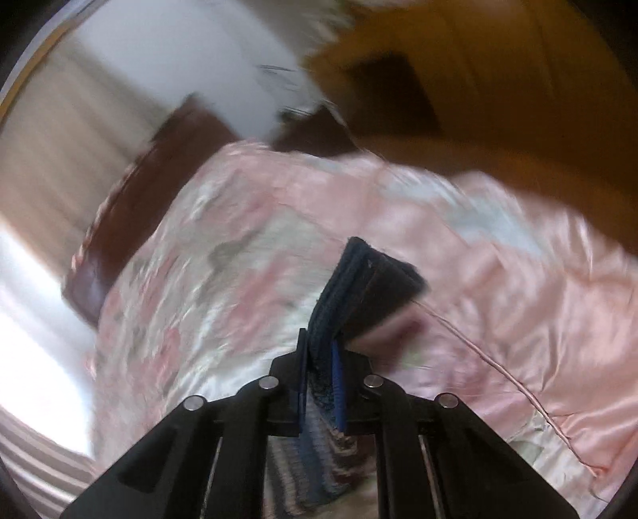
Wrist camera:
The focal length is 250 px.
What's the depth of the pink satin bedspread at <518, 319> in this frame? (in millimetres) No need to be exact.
130 millimetres
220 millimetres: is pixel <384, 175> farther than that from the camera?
yes
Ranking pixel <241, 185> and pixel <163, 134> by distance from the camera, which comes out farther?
pixel <163, 134>
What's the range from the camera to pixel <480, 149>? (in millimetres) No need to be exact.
869 millimetres
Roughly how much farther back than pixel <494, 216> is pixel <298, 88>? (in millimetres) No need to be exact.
1156 millimetres
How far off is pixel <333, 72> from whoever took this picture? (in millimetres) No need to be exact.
1159 millimetres
